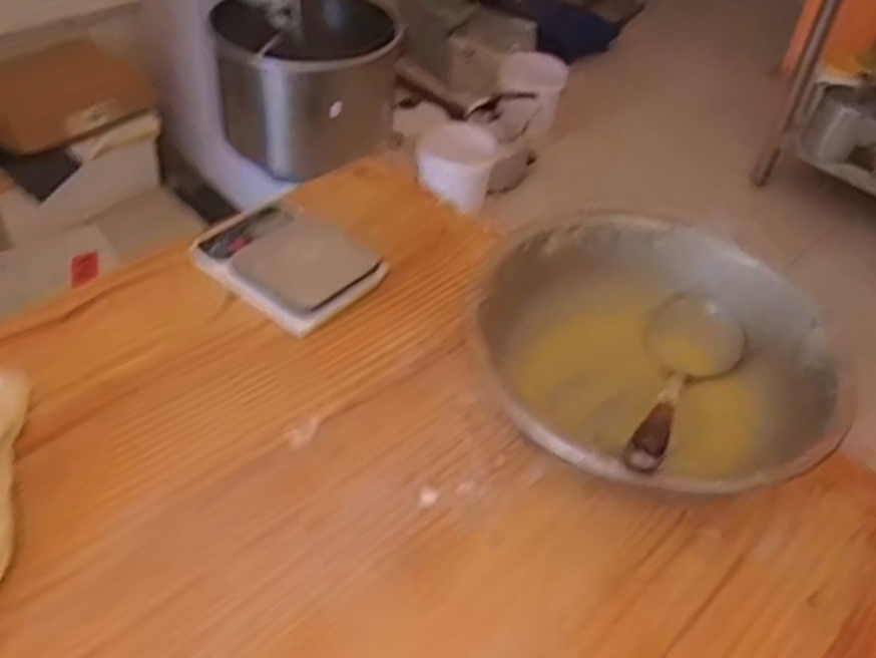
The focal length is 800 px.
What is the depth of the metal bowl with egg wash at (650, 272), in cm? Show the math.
Endpoints: (482, 358), (842, 358)
Real size ≈ 33.6 cm
Apparent size = 842 - 482 = 360 px
Distance = focal length · real size / apparent size = 800 · 33.6 / 360 = 74.7 cm
